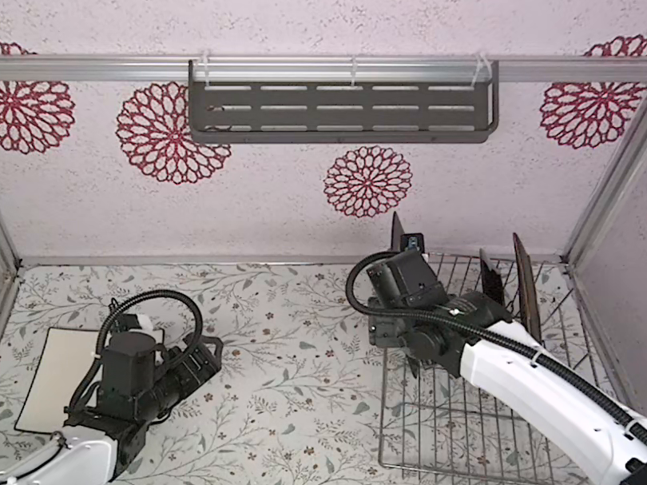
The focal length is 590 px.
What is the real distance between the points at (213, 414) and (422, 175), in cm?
59.6
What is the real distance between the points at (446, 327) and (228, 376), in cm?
54.3
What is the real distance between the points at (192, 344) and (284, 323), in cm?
34.5
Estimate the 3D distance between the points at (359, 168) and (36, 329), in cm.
68.4
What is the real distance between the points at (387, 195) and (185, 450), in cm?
62.1
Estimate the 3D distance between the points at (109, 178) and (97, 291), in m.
0.224
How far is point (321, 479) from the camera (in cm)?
93.9
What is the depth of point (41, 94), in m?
0.989
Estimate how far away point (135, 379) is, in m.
0.708
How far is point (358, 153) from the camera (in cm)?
109.7
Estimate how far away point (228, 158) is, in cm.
109.7
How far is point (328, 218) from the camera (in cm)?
121.5
